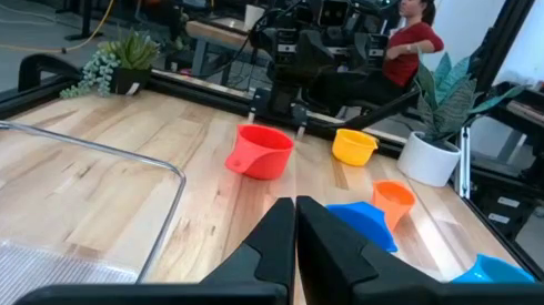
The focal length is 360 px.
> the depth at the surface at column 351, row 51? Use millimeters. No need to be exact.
Roughly 564 millimetres
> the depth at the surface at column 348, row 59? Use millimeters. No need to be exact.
Roughly 574 millimetres
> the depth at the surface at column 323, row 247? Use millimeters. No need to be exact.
Roughly 75 millimetres
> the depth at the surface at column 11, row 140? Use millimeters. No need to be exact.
Roughly 421 millimetres
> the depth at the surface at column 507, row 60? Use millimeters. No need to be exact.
Roughly 777 millimetres
